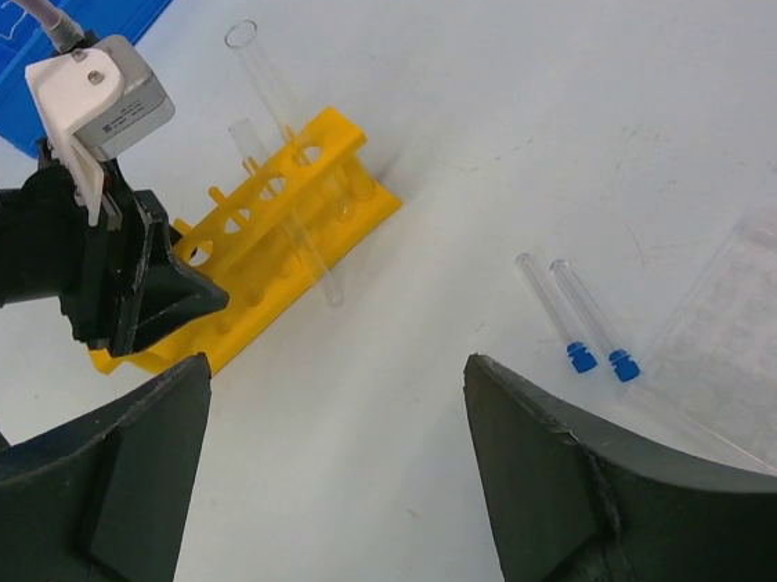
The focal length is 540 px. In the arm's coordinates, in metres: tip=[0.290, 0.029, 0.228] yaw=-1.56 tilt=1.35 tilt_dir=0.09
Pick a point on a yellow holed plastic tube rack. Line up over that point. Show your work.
Yellow holed plastic tube rack: pixel (241, 246)
Where the gripper would land: (447, 475)
Offset right in the picture ≈ -0.110 m
Offset up in the picture ≈ 0.137 m
Picture right, in the arm's axes = (cos(yaw), sin(yaw)) = (cos(-1.56), sin(-1.56)) = (0.011, -1.000)
Picture up, in the arm's axes = (-sin(yaw), cos(yaw)) = (1.000, 0.011)
Move = offset right · picture right + offset up · picture up = -0.110 · (0.011, -1.000) + 0.137 · (1.000, 0.011) = (0.136, 0.112) m
Target = tip + move = (0.290, 0.029) + (0.136, 0.112) = (0.426, 0.141) m
Length of the move = √(0.136² + 0.112²) = 0.176 m
Lined up to begin with (within 0.02 m)? 0.176 ≥ 0.02, so no
